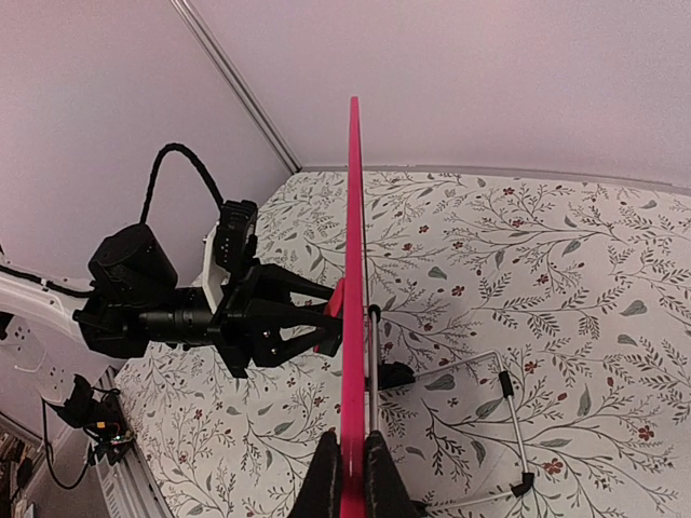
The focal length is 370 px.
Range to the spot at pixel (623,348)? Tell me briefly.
It's about 28cm away.
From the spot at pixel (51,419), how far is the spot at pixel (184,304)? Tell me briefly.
They're about 76cm apart.
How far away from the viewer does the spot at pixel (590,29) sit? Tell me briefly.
Roughly 31cm.
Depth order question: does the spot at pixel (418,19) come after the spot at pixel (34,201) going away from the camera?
no
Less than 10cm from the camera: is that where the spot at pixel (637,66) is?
no
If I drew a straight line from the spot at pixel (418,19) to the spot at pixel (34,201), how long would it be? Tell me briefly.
Roughly 82cm in a straight line.
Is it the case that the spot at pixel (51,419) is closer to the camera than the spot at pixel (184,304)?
no
